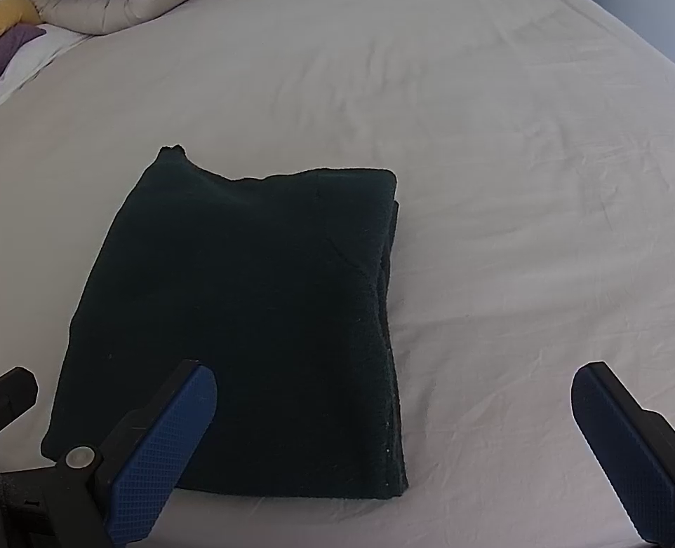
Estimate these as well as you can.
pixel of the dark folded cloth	(243, 322)
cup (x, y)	Not in frame
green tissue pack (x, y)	Not in the image
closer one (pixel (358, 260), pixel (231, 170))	Pixel (358, 260)
